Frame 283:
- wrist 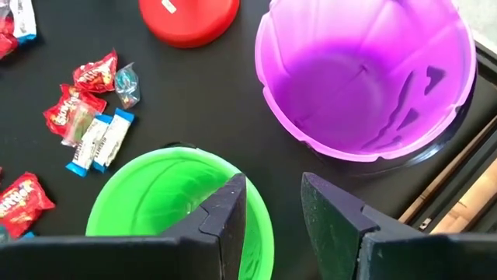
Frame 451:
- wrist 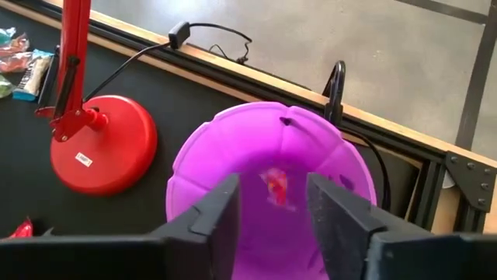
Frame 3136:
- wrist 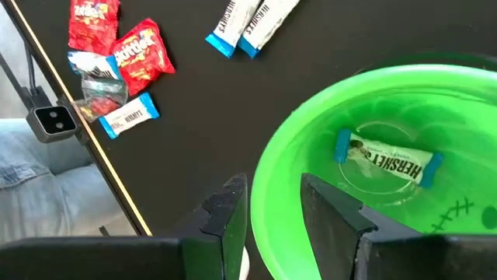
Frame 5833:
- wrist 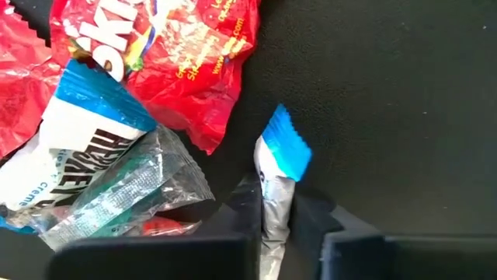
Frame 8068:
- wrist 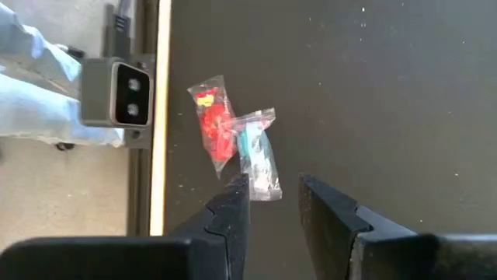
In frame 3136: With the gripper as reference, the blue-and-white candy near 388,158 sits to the right.
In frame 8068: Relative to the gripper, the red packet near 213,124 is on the left.
